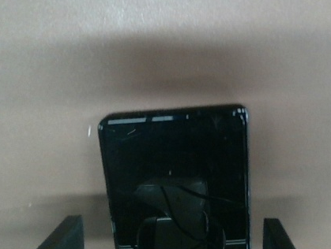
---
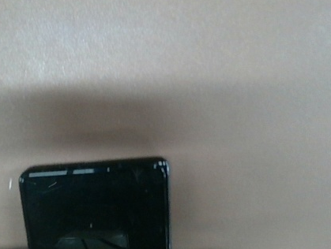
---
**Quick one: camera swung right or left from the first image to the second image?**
right

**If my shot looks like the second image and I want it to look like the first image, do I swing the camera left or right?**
left

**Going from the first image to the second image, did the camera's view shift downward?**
no

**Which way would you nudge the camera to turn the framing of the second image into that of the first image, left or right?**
left

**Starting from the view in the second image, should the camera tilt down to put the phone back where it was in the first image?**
yes

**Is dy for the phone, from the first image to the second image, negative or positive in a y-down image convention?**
positive

